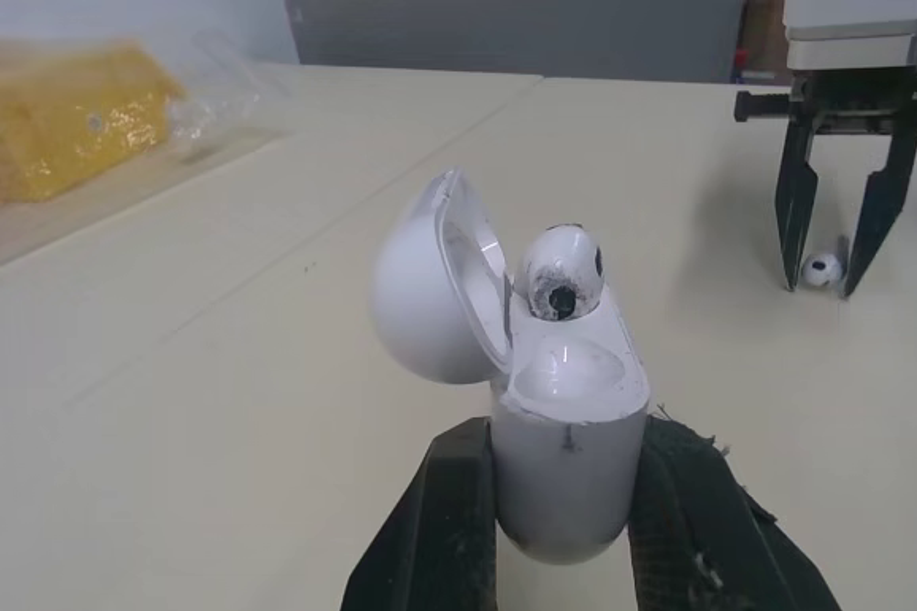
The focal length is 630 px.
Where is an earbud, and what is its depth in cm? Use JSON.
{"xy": [559, 281], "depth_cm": 8.2}
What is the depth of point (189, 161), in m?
0.459
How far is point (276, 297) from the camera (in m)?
0.309
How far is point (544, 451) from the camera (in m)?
0.075
